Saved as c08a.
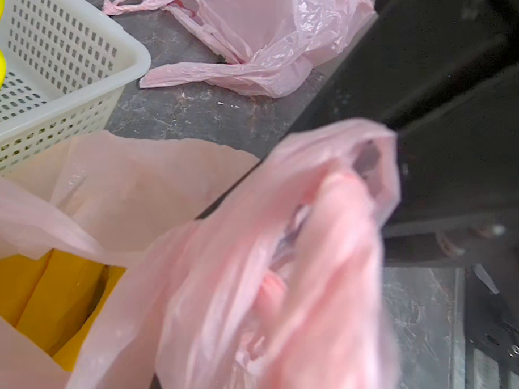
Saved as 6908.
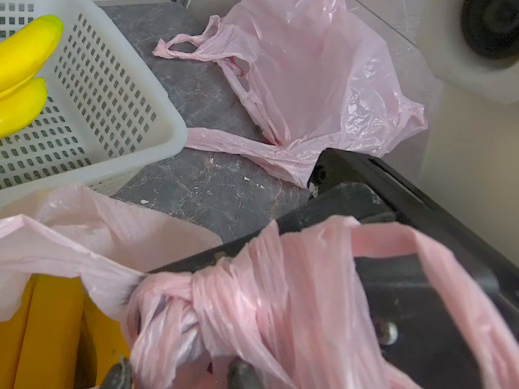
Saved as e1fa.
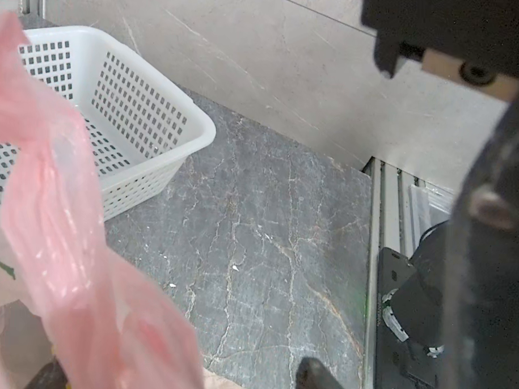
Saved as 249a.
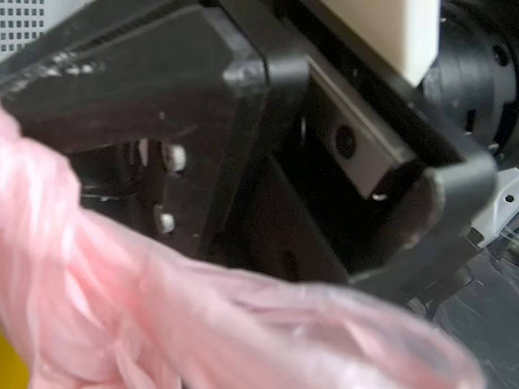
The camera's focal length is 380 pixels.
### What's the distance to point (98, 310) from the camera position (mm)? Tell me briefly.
Maybe 61 mm.

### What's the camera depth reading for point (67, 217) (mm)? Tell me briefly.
Close to 56 mm.

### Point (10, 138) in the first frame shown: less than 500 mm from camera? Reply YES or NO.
YES.

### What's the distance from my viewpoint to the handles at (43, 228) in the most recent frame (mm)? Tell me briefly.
Roughly 52 mm.

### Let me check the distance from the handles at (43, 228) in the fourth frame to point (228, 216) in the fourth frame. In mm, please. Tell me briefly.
My estimate is 45 mm.

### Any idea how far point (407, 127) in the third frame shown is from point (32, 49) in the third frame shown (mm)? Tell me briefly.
It's about 607 mm.

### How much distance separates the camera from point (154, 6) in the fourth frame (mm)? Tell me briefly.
Point (154, 6) in the fourth frame sits about 71 mm away.

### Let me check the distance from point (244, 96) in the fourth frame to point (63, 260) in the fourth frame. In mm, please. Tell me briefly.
Close to 39 mm.

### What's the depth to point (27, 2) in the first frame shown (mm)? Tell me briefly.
The depth is 374 mm.

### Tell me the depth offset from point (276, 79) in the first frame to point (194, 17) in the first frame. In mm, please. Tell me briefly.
Around 92 mm, I think.

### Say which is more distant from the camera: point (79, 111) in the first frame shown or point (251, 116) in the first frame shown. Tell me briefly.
Looks like point (251, 116) in the first frame shown.

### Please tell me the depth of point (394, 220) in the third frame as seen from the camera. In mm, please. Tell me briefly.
I'd say 636 mm.

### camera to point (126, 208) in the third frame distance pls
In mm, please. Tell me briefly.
That's 427 mm.

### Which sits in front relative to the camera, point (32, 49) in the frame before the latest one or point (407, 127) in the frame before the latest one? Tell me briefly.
The nearer one is point (32, 49) in the frame before the latest one.

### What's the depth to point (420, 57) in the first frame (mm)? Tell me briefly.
Roughly 74 mm from the viewpoint.

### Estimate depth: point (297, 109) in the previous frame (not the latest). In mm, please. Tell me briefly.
It's roughly 731 mm from the lens.

